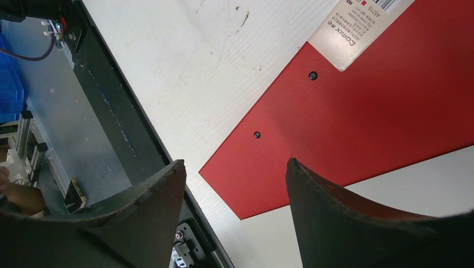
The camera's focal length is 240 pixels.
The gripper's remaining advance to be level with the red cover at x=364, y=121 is 58 mm.
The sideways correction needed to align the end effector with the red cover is 109 mm right.
